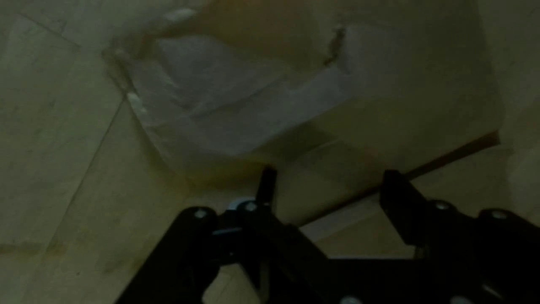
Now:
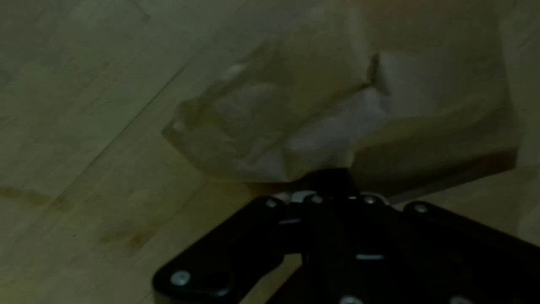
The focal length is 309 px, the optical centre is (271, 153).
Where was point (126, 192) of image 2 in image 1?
[113, 222]
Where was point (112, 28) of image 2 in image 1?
[45, 68]
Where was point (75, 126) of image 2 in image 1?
[43, 172]
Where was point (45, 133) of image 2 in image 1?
[17, 186]
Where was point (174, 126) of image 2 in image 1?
[138, 148]
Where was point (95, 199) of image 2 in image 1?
[85, 235]
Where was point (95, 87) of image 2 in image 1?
[49, 130]
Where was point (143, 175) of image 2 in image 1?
[123, 202]
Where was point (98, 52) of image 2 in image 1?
[40, 96]
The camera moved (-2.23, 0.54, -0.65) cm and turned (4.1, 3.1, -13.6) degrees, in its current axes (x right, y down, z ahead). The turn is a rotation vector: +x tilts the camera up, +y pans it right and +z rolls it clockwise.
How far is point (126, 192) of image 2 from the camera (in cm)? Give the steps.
Match in image 1: (113, 222)
Lens distortion: small
With the camera's turn undone = (113, 222) rotated by (-4.1, -3.1, 13.6) degrees = (74, 205)
Shift in x = 74 − 126 = -52 px
Pixels from centre = 74 − 271 = -197 px
Depth = (focal length × move right − pixels from centre × move ahead) / shift = (309 × (-2.23) − (-197) × (-0.65)) / (-52) = (-689.07 − 128.05) / (-52) = -817.12 / (-52) = 15.7 cm
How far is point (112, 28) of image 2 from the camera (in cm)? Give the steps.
Match in image 1: (45, 68)
Lens distortion: small
With the camera's turn undone = (45, 68) rotated by (-4.1, -3.1, 13.6) degrees = (49, 35)
Shift in x = 49 − 112 = -63 px
Pixels from centre = 49 − 271 = -222 px
Depth = (focal length × move right − pixels from centre × move ahead) / shift = (309 × (-2.23) − (-222) × (-0.65)) / (-63) = (-689.07 − 144.3) / (-63) = -833.37 / (-63) = 13.2 cm
